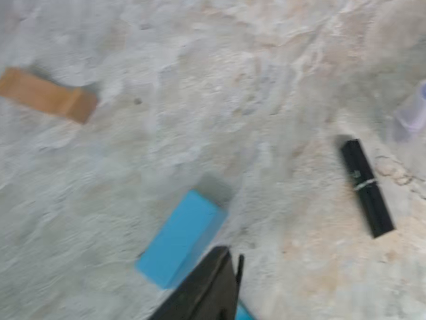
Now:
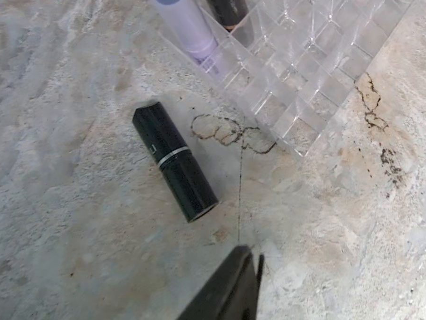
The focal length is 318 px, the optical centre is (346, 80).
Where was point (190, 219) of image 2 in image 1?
[375, 236]
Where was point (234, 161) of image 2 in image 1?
[404, 199]
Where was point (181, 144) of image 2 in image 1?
[372, 176]
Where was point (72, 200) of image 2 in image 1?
[289, 196]
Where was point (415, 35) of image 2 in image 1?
out of view
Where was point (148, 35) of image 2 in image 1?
[350, 86]
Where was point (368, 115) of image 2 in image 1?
out of view
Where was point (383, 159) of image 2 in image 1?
out of view
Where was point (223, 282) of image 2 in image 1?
on the gripper
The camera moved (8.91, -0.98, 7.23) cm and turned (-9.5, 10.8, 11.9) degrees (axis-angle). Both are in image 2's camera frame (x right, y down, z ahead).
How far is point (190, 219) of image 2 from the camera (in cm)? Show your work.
In image 1: (375, 236)
Lens distortion: small, but non-square pixels can throw off triangulation
Depth by eye ≈ 19.4 cm
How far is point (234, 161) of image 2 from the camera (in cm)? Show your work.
In image 1: (404, 199)
Lens distortion: small, but non-square pixels can throw off triangulation
Depth by eye ≈ 22.1 cm
